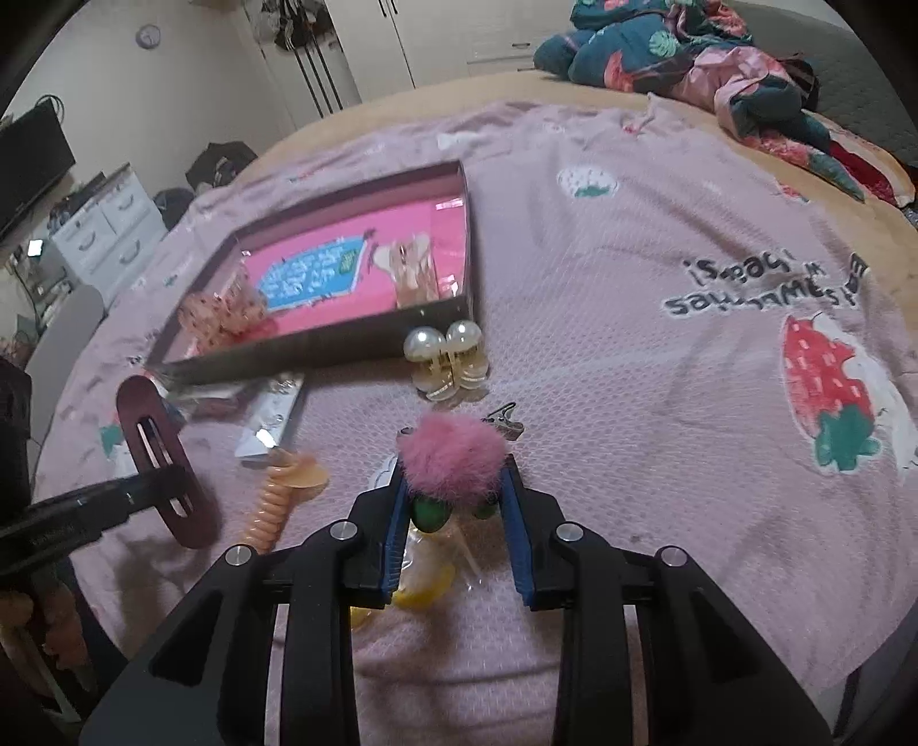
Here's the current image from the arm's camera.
In a depth map from this camera where larger values mean farther, would the pearl clip at (448, 358) have a larger value than the pink pompom clip at (452, 459)?
1: no
2: yes
2: yes
Someone says the pink pompom clip at (452, 459) is nearer to the camera than the pearl clip at (448, 358). Are they right?
1: yes
2: no
1: yes
